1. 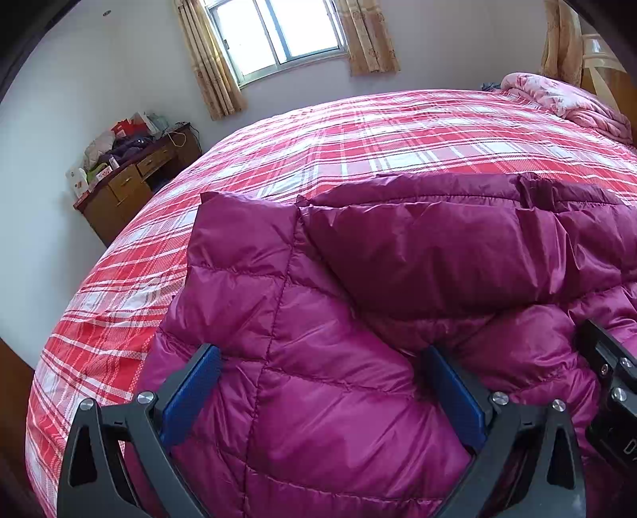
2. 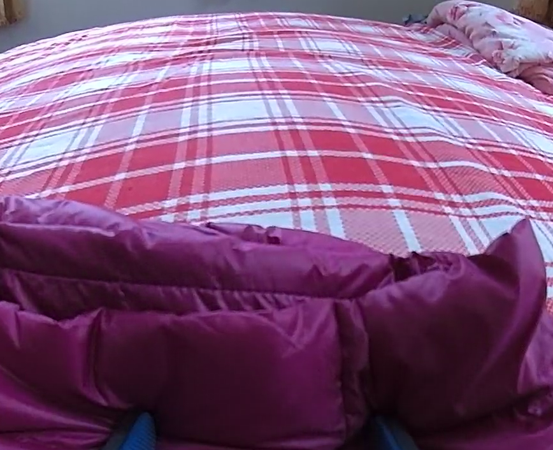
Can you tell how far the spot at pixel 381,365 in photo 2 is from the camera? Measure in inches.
4.1
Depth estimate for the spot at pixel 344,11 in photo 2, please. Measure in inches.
70.8
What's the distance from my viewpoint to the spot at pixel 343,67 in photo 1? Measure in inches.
56.1
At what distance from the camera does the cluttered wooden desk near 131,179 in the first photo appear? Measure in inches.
49.6
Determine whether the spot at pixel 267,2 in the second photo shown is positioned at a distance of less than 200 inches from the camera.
yes
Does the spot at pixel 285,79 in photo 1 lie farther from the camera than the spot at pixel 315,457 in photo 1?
yes
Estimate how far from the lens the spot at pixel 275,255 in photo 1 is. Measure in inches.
4.5
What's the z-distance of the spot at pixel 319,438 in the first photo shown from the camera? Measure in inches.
2.8
